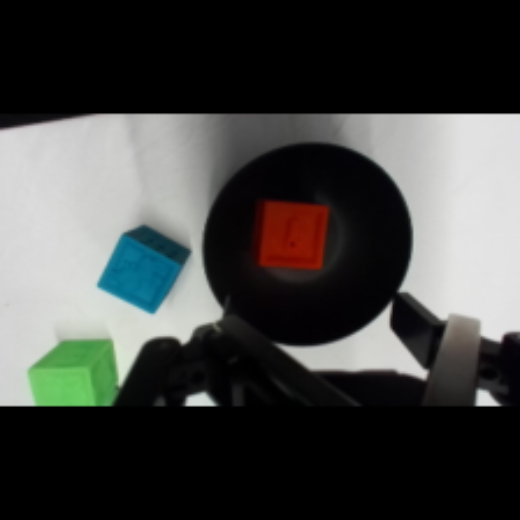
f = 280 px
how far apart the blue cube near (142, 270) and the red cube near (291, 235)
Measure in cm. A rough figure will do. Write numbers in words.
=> thirteen centimetres
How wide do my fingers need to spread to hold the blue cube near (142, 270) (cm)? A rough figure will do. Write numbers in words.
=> five centimetres
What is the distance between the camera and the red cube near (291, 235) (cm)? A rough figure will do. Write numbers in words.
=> twenty-three centimetres
